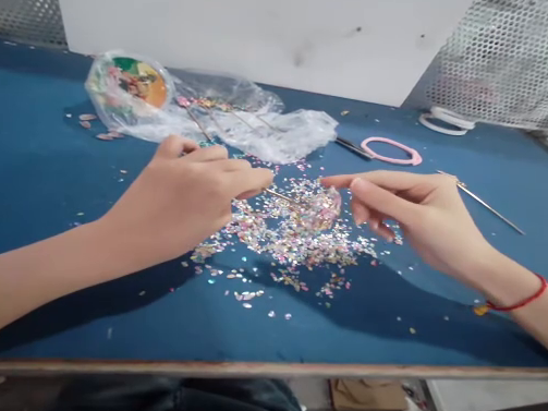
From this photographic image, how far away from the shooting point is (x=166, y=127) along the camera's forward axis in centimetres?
42.0

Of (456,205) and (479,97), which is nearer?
(456,205)

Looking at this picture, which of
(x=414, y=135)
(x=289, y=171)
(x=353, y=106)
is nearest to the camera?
(x=289, y=171)

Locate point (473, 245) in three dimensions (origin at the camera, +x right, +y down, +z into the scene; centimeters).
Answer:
(13.8, 3.6, 24.4)

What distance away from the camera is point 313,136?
438mm

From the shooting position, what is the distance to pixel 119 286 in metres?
0.25

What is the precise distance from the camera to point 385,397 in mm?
1040

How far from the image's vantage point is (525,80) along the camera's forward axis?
667 mm

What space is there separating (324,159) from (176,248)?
0.29 meters

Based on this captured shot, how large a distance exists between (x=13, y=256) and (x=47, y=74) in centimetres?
45.1

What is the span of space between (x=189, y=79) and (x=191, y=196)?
425 millimetres

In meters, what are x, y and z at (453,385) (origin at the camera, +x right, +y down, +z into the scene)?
(0.537, 0.710, 1.077)

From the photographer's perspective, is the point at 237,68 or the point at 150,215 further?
the point at 237,68

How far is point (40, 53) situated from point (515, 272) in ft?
2.40

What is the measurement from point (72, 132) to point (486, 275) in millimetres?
443

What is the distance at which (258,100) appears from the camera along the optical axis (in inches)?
21.19

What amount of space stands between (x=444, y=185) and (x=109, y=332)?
262 millimetres

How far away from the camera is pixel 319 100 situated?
64.8cm

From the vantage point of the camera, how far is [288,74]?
0.62 m

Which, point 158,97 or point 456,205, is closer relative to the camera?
point 456,205

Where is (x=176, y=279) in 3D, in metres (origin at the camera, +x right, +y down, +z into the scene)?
(-0.073, 0.072, 0.261)

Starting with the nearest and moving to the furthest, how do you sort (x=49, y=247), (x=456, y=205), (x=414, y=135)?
(x=49, y=247), (x=456, y=205), (x=414, y=135)

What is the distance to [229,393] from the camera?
0.43 metres
